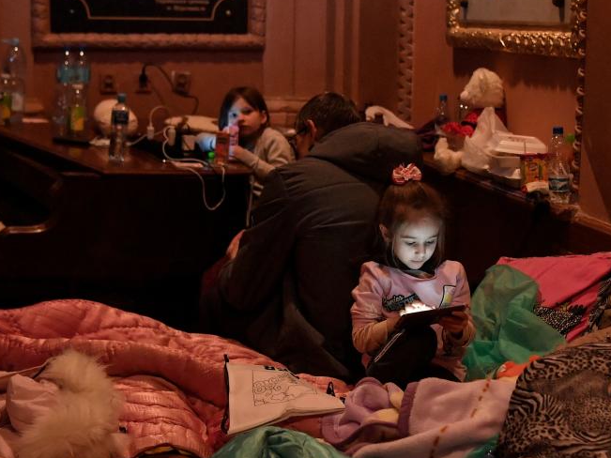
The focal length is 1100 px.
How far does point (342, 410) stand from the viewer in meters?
2.49

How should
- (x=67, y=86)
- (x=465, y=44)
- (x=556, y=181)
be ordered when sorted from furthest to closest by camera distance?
(x=67, y=86)
(x=465, y=44)
(x=556, y=181)

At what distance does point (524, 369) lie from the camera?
2.15 m

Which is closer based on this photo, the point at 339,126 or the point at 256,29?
the point at 339,126

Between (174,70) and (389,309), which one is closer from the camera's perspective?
(389,309)

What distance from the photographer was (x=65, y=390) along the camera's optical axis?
2.44m

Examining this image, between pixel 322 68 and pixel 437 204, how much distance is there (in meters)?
2.81

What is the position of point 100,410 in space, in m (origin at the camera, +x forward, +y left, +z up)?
(2.38, 0.43, -0.38)

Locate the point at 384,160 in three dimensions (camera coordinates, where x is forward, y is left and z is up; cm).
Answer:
(308, -22, 19)

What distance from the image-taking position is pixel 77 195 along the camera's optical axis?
362cm

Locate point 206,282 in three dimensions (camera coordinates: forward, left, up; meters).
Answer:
(3.47, 0.31, -0.17)

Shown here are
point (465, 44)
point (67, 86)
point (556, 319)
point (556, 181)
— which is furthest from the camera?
point (67, 86)

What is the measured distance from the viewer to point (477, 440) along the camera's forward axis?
6.93 ft

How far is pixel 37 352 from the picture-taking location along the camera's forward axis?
2829 mm

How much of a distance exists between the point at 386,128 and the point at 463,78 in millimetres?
1357

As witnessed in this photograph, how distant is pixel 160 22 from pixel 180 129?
1.08 m

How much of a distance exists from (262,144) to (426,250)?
61.3 inches

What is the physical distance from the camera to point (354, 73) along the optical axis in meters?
5.24

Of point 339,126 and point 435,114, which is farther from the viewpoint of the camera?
point 435,114

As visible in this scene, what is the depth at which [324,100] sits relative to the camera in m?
3.40

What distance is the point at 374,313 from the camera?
110 inches

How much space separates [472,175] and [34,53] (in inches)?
92.5

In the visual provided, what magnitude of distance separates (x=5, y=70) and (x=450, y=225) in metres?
2.29
